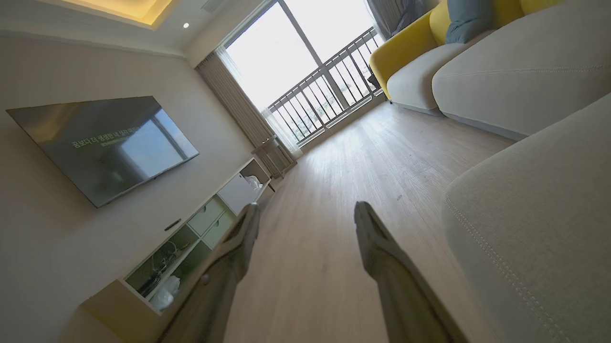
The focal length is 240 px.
Operator: Is the dark television seen at x=102, y=143 less than 1 meter away from where the picture was taken? Write 1 for yes and 0 for no.
Robot: 0
Operator: The low cabinet seen at x=190, y=238 and the dark television seen at x=102, y=143: distance in m?
Robot: 0.95
Operator: what is distance of pixel x=525, y=12 to the camera
Report lengths in m.
Robot: 1.10
Operator: The seat seen at x=539, y=238 or the low cabinet seen at x=190, y=238: which one is farther away from the camera?
Robot: low cabinet
